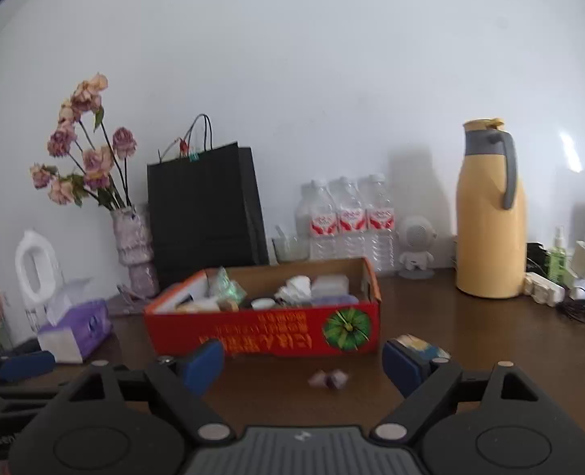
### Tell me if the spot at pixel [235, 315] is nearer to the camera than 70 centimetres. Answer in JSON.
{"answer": true}

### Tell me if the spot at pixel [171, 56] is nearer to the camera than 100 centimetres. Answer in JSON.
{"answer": true}

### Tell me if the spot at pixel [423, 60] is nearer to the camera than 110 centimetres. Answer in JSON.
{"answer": true}

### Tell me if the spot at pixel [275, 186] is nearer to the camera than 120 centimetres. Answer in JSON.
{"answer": true}

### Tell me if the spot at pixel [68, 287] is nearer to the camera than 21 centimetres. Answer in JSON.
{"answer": false}

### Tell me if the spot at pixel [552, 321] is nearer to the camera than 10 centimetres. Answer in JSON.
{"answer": false}

